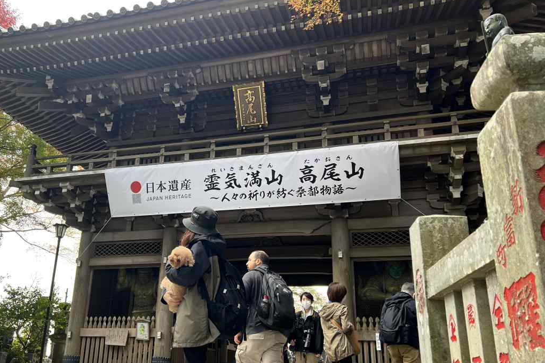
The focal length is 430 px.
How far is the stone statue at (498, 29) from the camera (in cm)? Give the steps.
Endpoints: (484, 35), (507, 20)
True span ≈ 12.9 cm
Span in pixels = sqrt((507 - 484)^2 + (35 - 20)^2) = 27 px
Depth = focal length * true span / span in pixels = 430 * 12.9 / 27 = 205.4 cm
